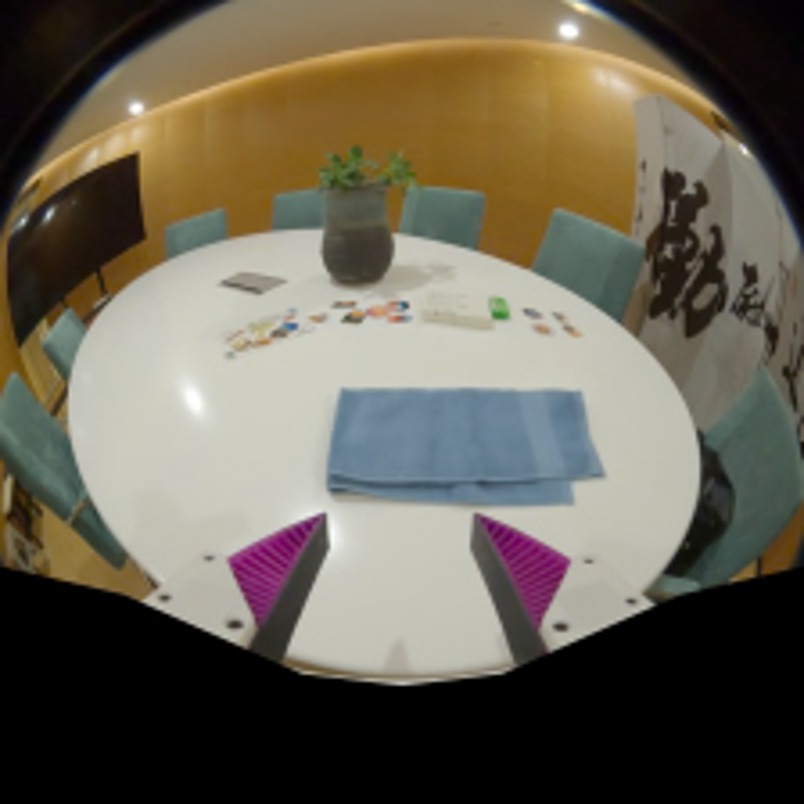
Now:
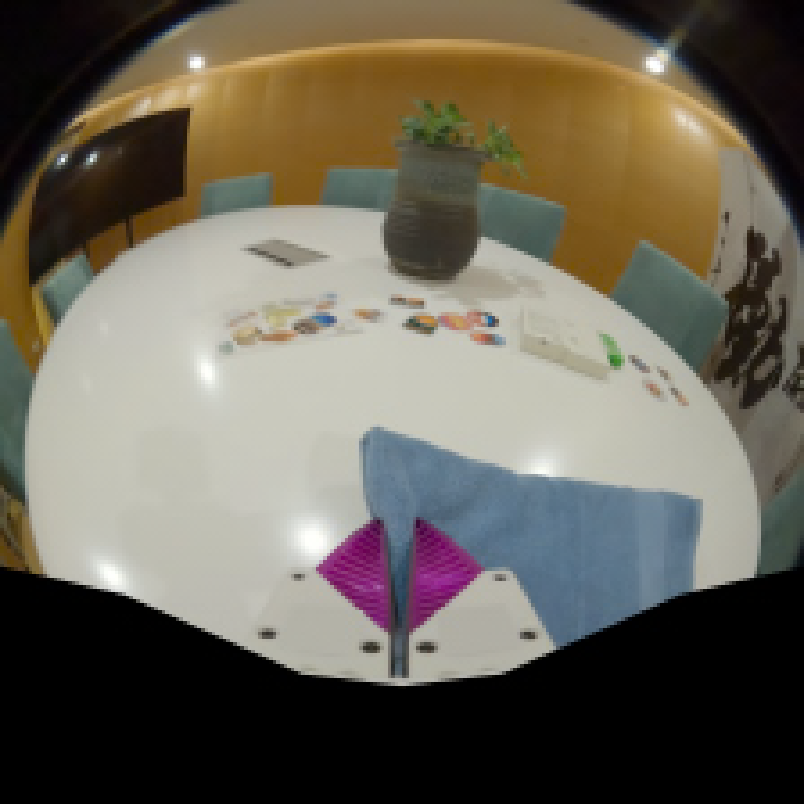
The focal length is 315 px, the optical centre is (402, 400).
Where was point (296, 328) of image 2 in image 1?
[272, 335]
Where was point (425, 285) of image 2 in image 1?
[357, 289]
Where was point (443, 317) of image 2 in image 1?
[369, 310]
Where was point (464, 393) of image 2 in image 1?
[380, 353]
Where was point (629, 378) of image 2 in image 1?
[517, 325]
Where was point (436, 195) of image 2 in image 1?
[353, 224]
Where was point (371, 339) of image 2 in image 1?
[321, 333]
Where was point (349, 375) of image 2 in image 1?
[309, 356]
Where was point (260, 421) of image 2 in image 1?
[261, 389]
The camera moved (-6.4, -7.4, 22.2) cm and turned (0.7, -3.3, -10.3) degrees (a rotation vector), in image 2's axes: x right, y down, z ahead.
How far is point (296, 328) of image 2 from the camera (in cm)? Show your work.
In image 1: (272, 335)
Lens distortion: too large to triangulate
Depth by eye ~ 42.6 cm
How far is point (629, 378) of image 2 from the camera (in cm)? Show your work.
In image 1: (517, 325)
Lens distortion: too large to triangulate
Depth by eye ~ 43.0 cm
